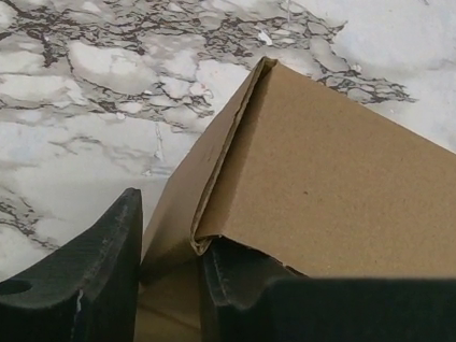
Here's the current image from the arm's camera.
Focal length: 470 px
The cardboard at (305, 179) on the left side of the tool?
nope
